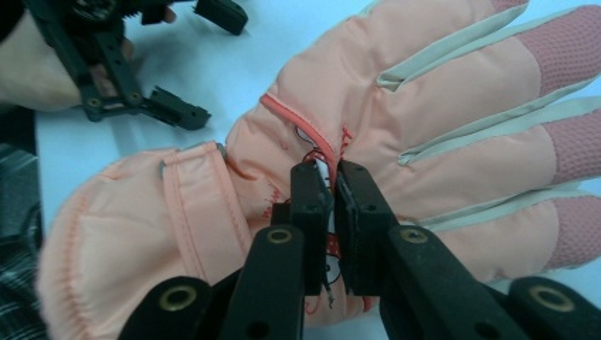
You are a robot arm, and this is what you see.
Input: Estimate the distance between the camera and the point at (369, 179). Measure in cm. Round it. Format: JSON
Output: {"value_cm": 9}
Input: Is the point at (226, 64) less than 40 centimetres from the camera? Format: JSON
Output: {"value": true}
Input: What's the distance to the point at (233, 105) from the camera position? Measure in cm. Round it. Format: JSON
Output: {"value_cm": 23}
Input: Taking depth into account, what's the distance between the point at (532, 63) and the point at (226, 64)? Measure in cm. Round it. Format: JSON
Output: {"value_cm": 21}
